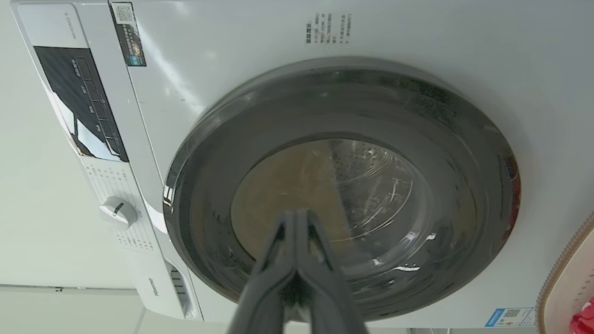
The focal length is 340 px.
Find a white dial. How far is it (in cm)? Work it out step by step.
Position in the image: (119, 213)
Edge pixels: (105, 200), (130, 225)
Size in the image = sqrt((130 - 105)^2 + (225 - 200)^2) = 35 px
True size ≈ 5.2 cm
Distance = focal length * true size / size in the image = 340 * 5.2 / 35 = 50.5 cm
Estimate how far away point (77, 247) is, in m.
1.426
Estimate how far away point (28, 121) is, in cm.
106.5
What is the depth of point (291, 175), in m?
0.512
